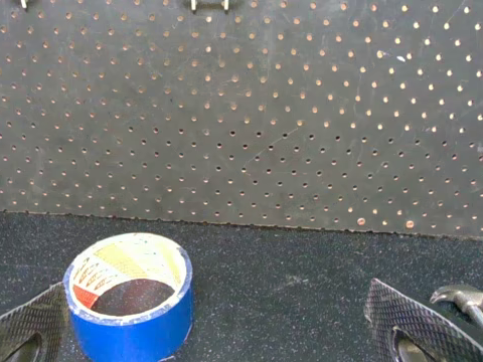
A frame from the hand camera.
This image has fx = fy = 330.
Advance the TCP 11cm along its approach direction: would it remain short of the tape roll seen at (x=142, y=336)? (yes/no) No
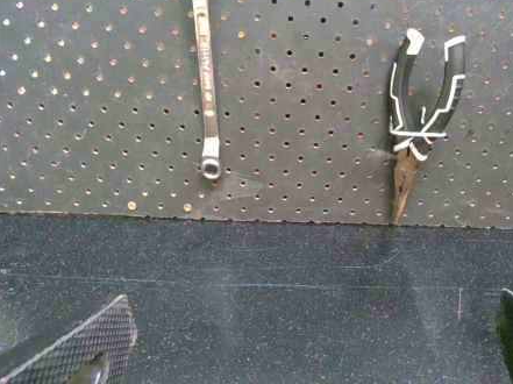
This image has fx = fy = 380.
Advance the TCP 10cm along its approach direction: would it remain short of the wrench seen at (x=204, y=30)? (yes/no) Yes
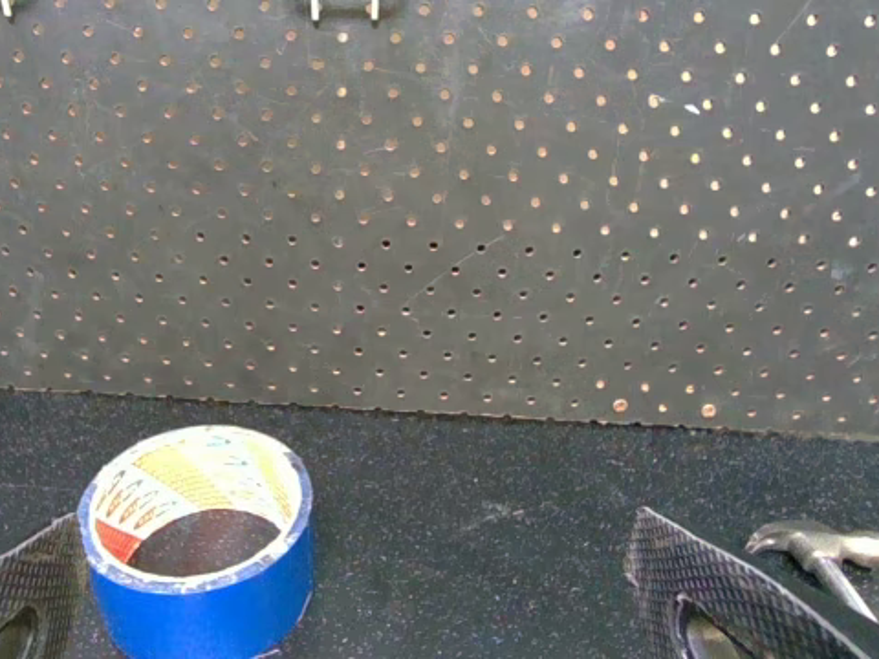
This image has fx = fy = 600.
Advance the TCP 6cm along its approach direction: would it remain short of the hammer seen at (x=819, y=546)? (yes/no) Yes
